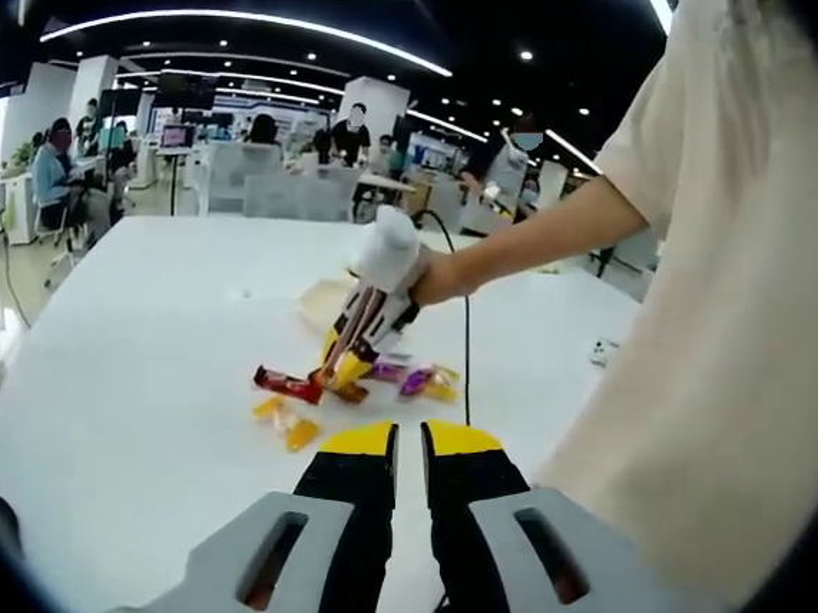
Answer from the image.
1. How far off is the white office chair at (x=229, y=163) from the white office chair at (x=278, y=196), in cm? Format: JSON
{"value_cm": 88.4}
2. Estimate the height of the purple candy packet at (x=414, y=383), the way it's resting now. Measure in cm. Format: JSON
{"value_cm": 2.0}
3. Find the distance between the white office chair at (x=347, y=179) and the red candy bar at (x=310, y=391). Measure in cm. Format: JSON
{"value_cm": 230.3}
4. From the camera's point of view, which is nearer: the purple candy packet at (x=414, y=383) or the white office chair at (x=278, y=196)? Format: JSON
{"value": "purple candy packet"}
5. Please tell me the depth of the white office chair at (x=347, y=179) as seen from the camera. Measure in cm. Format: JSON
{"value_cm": 242.8}
